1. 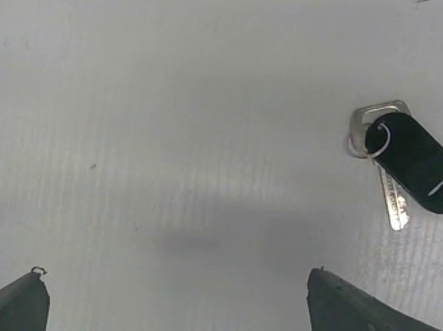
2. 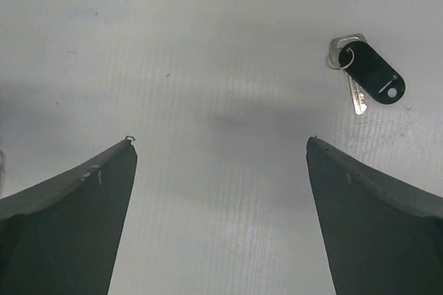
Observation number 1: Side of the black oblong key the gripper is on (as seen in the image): left
